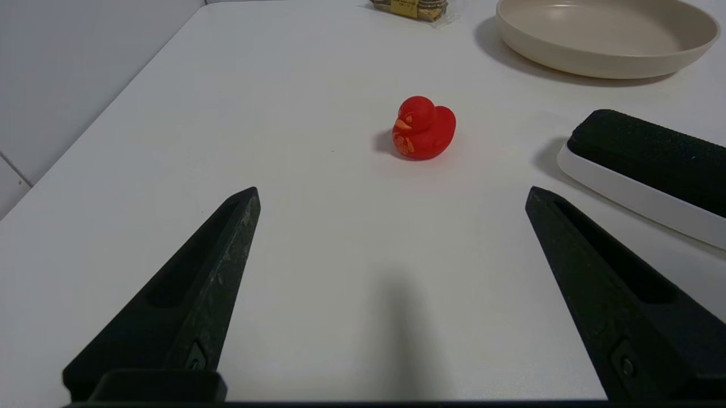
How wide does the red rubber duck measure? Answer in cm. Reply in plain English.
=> The true width of the red rubber duck is 4.3 cm.
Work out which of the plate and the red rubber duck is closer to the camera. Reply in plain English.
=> Measured from the camera, the closer of the plate and the red rubber duck is the red rubber duck.
